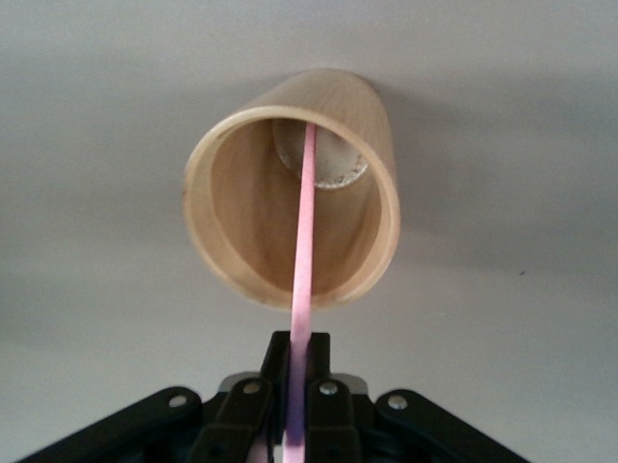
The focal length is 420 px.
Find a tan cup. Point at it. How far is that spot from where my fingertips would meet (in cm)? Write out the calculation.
Where the fingertips would meet: pixel (303, 358), depth: about 16.4 cm
Tan cup: pixel (243, 217), depth: about 18.7 cm
Forward = object depth - fingertip depth = 18.7 - 16.4 = 2.3 cm
Right of the fingertips: about -2.8 cm
Down from the fingertips: about -5.5 cm
Distance = sqrt(forward^2 + right^2 + down^2) = sqrt(2.3^2 + (-2.8)^2 + (-5.5)^2) = 6.6 cm
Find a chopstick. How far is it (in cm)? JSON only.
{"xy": [304, 239], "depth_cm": 17.3}
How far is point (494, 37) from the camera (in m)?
0.23
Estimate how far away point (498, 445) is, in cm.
9.4
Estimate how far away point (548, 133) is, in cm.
25.1
